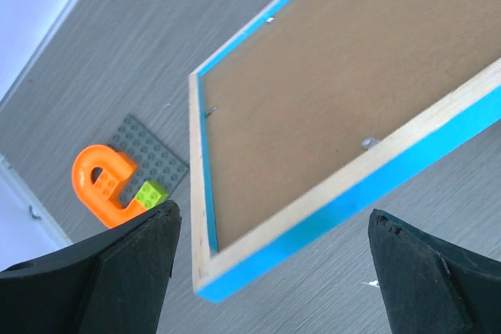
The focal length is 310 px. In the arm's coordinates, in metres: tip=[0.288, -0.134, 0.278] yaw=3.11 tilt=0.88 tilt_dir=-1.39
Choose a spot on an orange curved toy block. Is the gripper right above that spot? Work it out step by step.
Orange curved toy block: at (98, 193)
Going straight down, the gripper lands at: (328, 185)
Gap right in the image ≈ -0.331 m
Gap up in the image ≈ -0.015 m
Image right, in the arm's axes = (cos(yaw), sin(yaw)) = (cos(3.11), sin(3.11)) = (-1.000, 0.032)
Image up, in the arm's axes = (-sin(yaw), cos(yaw)) = (-0.032, -1.000)
Move = gap right × image right + gap up × image up = -0.331 × (-1.000, 0.032) + (-0.015) × (-0.032, -1.000) = (0.331, 0.004) m
Goal = tip + move = (0.288, -0.134) + (0.331, 0.004) = (0.619, -0.130) m
Length of the move = √(0.331² + 0.004²) = 0.331 m
Lined up (within 0.02 m)? 0.331 ≥ 0.02, so no
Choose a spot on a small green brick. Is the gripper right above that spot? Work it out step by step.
Small green brick: at (151, 195)
Going straight down, the gripper lands at: (328, 185)
Gap right in the image ≈ -0.241 m
Gap up in the image ≈ -0.016 m
Image right, in the arm's axes = (cos(yaw), sin(yaw)) = (cos(3.11), sin(3.11)) = (-1.000, 0.032)
Image up, in the arm's axes = (-sin(yaw), cos(yaw)) = (-0.032, -1.000)
Move = gap right × image right + gap up × image up = -0.241 × (-1.000, 0.032) + (-0.016) × (-0.032, -1.000) = (0.242, 0.008) m
Goal = tip + move = (0.288, -0.134) + (0.242, 0.008) = (0.530, -0.126) m
Length of the move = √(0.242² + 0.008²) = 0.242 m
Lined up (within 0.02 m)? 0.242 ≥ 0.02, so no
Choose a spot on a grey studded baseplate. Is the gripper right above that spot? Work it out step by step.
Grey studded baseplate: at (162, 168)
Going straight down, the gripper lands at: (328, 185)
Gap right in the image ≈ -0.237 m
Gap up in the image ≈ 0.022 m
Image right, in the arm's axes = (cos(yaw), sin(yaw)) = (cos(3.11), sin(3.11)) = (-1.000, 0.032)
Image up, in the arm's axes = (-sin(yaw), cos(yaw)) = (-0.032, -1.000)
Move = gap right × image right + gap up × image up = -0.237 × (-1.000, 0.032) + 0.022 × (-0.032, -1.000) = (0.236, -0.030) m
Goal = tip + move = (0.288, -0.134) + (0.236, -0.030) = (0.524, -0.164) m
Length of the move = √(0.236² + (-0.030)²) = 0.238 m
Lined up (within 0.02 m)? 0.238 ≥ 0.02, so no
